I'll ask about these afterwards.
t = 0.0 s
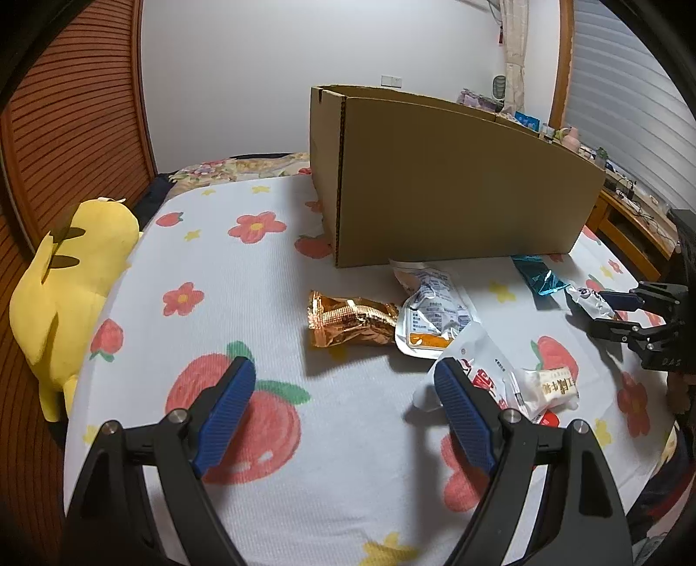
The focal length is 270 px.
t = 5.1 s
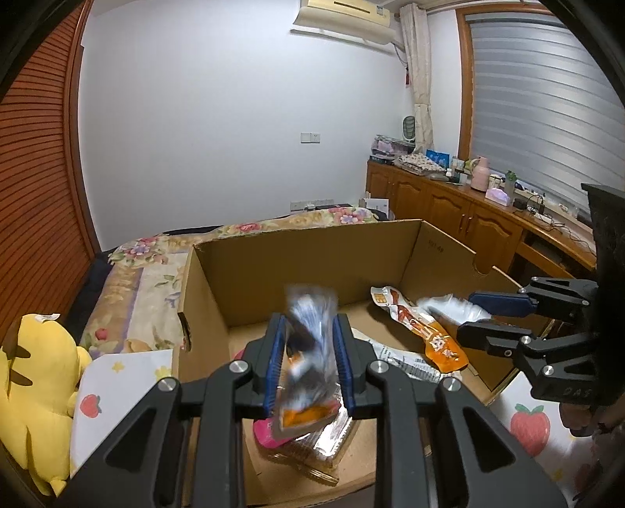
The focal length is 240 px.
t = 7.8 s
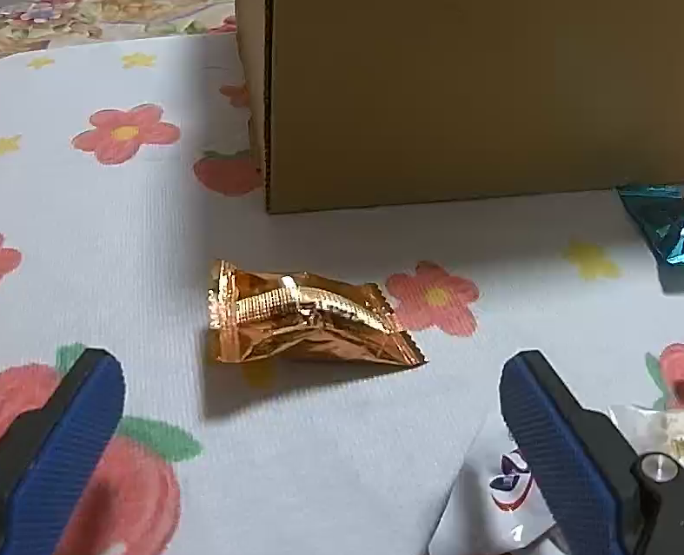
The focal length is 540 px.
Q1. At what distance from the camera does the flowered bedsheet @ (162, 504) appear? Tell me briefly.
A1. The depth is 128mm.

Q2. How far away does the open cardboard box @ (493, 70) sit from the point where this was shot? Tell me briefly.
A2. The camera is 179mm from the open cardboard box @ (493, 70).

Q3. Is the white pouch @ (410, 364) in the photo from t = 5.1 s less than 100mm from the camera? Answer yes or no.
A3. No.

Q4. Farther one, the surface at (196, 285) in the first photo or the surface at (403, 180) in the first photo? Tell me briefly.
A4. I think the surface at (196, 285) in the first photo.

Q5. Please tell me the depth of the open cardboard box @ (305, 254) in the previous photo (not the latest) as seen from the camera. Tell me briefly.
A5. Somewhere near 277mm.

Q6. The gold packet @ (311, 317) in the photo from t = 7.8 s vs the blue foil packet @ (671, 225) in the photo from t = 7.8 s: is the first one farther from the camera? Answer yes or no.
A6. No.

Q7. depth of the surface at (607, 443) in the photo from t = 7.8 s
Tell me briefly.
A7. Roughly 82mm from the viewpoint.

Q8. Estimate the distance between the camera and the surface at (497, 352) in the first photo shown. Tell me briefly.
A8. About 140mm from the camera.

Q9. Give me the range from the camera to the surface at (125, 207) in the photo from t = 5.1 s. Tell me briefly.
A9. Roughly 1494mm.

